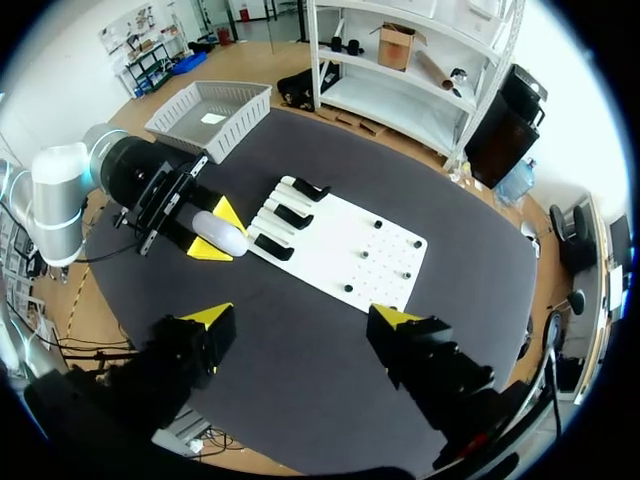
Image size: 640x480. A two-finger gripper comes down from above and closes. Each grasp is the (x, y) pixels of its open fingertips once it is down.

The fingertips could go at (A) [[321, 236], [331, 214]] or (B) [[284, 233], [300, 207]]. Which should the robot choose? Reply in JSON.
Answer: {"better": "B", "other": "misses"}

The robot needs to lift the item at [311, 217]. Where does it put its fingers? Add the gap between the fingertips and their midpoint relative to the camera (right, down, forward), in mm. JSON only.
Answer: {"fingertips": [[288, 231], [300, 210]], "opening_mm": 42, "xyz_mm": [-22, -21, 356]}

